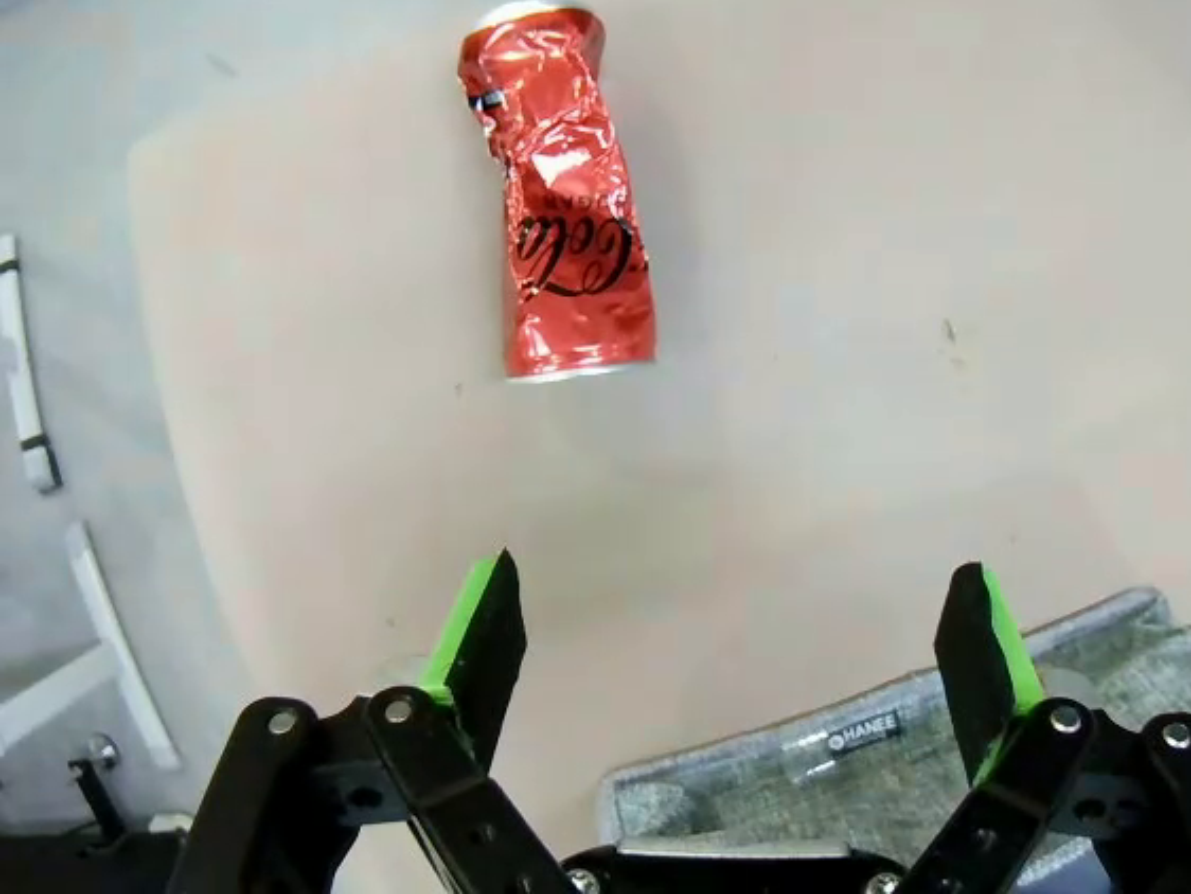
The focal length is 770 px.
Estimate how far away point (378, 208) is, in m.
0.28
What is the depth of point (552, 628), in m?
0.29
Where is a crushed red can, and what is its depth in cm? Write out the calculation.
Position in the image: (577, 284)
Opposite edges: (504, 196), (627, 176)
Apparent span = √((627 − 504)² + (196 − 176)²) = 125 px
Actual span ≈ 4.1 cm
Distance from the camera = focal length × actual span ÷ apparent span = 770 × 4.1 ÷ 125 = 25.3 cm
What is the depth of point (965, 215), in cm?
29.7
